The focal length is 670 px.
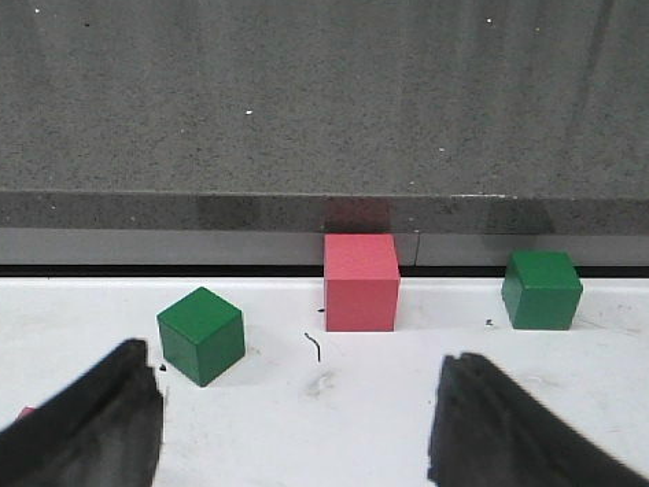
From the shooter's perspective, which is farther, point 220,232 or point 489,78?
point 489,78

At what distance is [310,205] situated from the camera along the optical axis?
57.7 cm

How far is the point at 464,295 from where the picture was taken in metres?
0.615

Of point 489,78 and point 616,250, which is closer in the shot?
point 616,250

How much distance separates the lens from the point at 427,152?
629mm

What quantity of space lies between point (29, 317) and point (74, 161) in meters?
0.144

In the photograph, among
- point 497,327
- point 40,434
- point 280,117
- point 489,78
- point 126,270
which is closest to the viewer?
point 40,434

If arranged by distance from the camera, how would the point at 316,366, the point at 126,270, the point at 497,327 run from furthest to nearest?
1. the point at 126,270
2. the point at 497,327
3. the point at 316,366

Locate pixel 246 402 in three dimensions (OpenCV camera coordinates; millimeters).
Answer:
(-60, 121, 513)

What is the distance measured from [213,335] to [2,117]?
346 millimetres

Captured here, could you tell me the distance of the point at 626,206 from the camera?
0.582 meters

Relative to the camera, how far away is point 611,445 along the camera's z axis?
1.620ft

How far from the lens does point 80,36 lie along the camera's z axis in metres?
0.834

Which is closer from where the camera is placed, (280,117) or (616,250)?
(616,250)

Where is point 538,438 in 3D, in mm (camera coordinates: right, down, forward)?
(27, 25, 87)

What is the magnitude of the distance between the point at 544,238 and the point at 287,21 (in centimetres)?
48.0

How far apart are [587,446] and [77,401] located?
0.066 meters

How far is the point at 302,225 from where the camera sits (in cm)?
59.2

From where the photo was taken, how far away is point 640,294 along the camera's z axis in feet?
2.039

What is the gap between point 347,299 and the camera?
1.805ft

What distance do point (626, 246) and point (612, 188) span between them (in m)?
0.062

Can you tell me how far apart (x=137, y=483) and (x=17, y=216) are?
1.772ft

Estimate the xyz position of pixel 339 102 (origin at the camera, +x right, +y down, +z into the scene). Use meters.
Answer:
(0.016, -0.149, 0.709)
